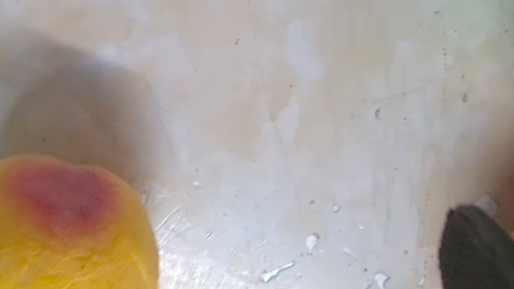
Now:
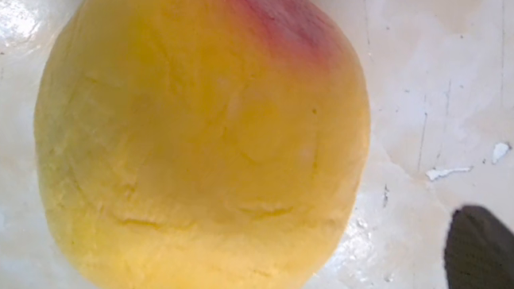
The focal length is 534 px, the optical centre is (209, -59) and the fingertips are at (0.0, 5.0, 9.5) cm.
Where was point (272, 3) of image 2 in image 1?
[62, 192]
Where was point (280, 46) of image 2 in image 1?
[56, 226]
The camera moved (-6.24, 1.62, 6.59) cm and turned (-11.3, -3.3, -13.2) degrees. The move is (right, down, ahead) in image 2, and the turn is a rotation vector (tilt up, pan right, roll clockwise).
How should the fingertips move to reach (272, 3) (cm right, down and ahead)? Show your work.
Match in image 1: (62, 192)
Lens distortion: small
Corrected for the turn = (62, 192) rotated by (11.3, 3.3, 13.2) degrees = (65, 38)
Disparity in x = 65 - 272 = -207 px
Pixels from centre = 65 - 209 = -144 px
Depth = (focal length * move right - pixels from centre * move ahead) / disparity = (534 * (-6.24) - (-144) * 6.59) / (-207) = (-3332.16 - (-948.96)) / (-207) = -2383.2 / (-207) = 11.5 cm
Right of the camera = (x - centre x) * depth / focal length = (272 - 209) * 11.5 / 534 = 1.4 cm
Down from the camera = (y - centre y) * depth / focal length = (3 - (-59)) * 11.5 / 534 = 1.3 cm
Offset = (right, down, depth) - fingertips = (1.4, 1.3, 11.5) - (0.0, 5.0, 9.5) = (1.4, -3.7, 2.0) cm
Would the fingertips close on that exact spot? no
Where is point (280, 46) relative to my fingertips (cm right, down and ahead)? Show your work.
Match in image 1: (56, 226)
Lens distortion: small
Corrected for the turn = (56, 226) rotated by (11.3, 3.3, 13.2) degrees = (54, 65)
Disparity in x = 54 - 280 = -226 px
Pixels from centre = 54 - 209 = -155 px
Depth = (focal length * move right - pixels from centre * move ahead) / disparity = (534 * (-6.24) - (-155) * 6.59) / (-226) = (-3332.16 - (-1021.45)) / (-226) = -2310.71 / (-226) = 10.2 cm
Right of the camera = (x - centre x) * depth / focal length = (280 - 209) * 10.2 / 534 = 1.4 cm
Down from the camera = (y - centre y) * depth / focal length = (46 - (-59)) * 10.2 / 534 = 2.0 cm
Offset = (right, down, depth) - fingertips = (1.4, 2.0, 10.2) - (0.0, 5.0, 9.5) = (1.4, -3.0, 0.7) cm
Would the fingertips close on that exact spot? no
